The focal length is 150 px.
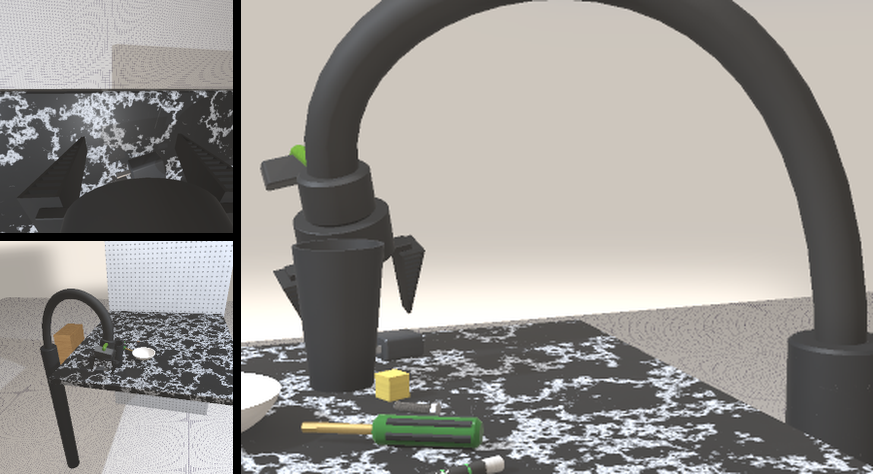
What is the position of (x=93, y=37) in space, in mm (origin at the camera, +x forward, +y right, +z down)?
(978, -144, -512)

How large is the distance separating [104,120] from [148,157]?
64 mm

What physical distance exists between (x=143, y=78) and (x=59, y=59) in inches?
23.00

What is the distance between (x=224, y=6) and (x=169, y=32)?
18.02 inches

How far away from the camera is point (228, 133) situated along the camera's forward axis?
0.624ft

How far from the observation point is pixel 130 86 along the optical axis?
1108 millimetres

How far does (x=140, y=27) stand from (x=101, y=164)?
3.561 feet

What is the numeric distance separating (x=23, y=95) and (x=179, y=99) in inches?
6.08

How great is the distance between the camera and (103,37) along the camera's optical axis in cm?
98.9

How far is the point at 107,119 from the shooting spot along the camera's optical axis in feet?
0.506

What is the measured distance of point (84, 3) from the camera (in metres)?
0.921

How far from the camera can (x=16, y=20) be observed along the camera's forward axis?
0.880 meters

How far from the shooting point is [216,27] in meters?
1.117

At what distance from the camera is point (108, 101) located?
0.149m

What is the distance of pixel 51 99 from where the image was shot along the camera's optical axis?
5.47 inches

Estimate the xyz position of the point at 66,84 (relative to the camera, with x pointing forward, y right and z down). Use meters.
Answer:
(1.022, -0.334, -0.212)

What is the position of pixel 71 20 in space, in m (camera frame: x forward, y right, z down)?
(0.931, -0.277, -0.587)
